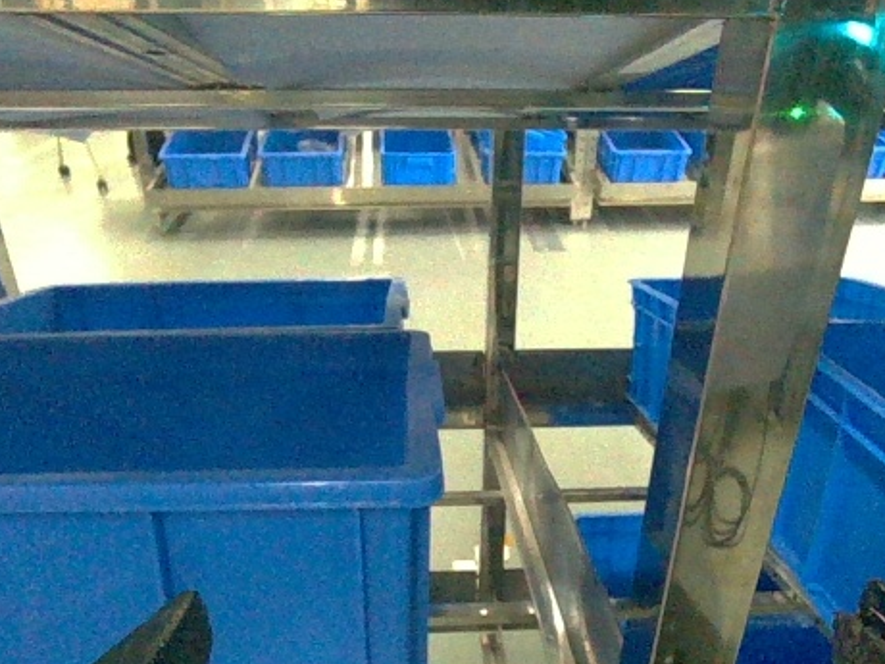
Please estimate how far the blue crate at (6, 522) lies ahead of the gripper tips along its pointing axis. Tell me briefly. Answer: 8.9 inches from the fingertips.
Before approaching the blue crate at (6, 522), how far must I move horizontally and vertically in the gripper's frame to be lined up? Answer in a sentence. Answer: The gripper should go 9.1 inches to the left and 6.3 inches down.
